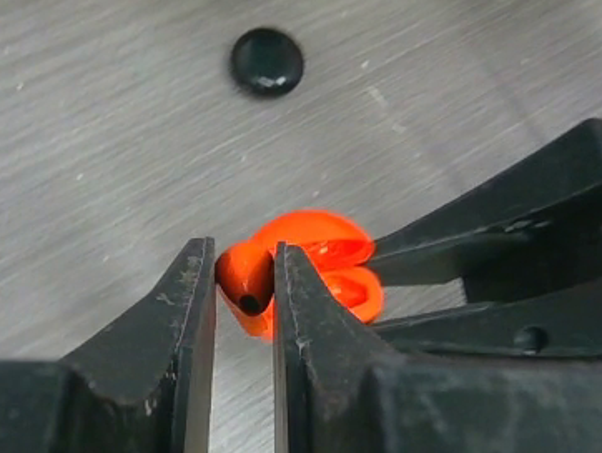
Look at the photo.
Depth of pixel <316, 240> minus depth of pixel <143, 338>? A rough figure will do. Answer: 13 centimeters
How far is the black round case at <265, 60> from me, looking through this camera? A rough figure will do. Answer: 41 centimeters
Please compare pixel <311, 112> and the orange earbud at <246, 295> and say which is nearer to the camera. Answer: the orange earbud at <246, 295>
